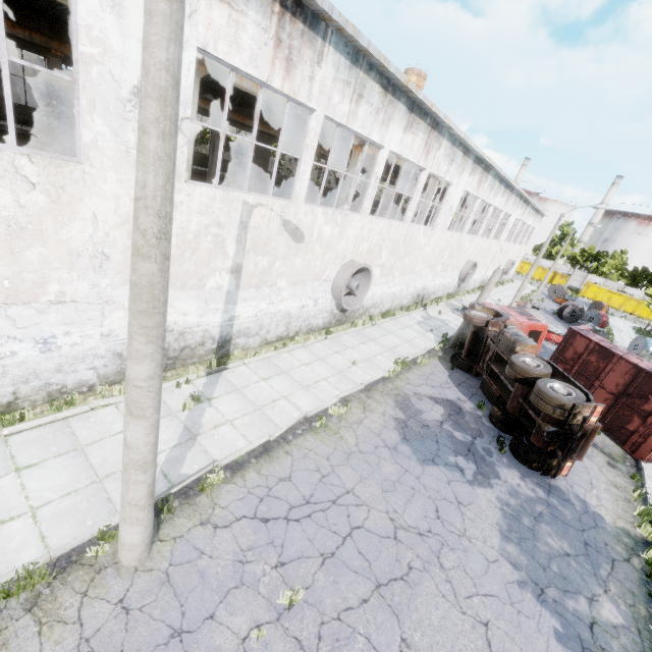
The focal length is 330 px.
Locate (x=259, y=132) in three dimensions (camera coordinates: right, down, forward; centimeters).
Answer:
(-579, -1674, 2827)

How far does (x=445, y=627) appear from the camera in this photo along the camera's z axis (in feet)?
18.9

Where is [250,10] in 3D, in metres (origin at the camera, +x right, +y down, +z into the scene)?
(-1.63, -6.79, 7.02)

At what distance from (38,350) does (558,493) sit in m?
14.1

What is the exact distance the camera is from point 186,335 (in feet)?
31.9

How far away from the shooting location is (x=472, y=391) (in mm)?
13992

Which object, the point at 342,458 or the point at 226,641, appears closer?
the point at 226,641

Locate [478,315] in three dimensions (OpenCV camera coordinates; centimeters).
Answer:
(697, -49, 1492)

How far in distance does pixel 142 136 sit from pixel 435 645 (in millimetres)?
8248

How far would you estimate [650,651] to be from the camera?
6336 millimetres

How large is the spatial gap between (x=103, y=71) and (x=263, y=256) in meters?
5.60

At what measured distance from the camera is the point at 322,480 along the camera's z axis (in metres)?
7.82

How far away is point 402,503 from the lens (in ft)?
25.7

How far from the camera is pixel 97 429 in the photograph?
739 centimetres

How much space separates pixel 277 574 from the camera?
578 centimetres

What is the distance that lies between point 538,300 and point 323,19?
41.3 m

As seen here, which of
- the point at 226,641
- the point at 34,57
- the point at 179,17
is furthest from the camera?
the point at 34,57

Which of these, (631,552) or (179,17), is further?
(631,552)

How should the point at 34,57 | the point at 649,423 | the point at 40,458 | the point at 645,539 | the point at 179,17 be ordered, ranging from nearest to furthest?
the point at 179,17 → the point at 40,458 → the point at 645,539 → the point at 649,423 → the point at 34,57

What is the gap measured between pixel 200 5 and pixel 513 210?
3349 centimetres

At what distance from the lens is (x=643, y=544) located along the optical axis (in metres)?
8.79

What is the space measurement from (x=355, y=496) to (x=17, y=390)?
7.83 metres
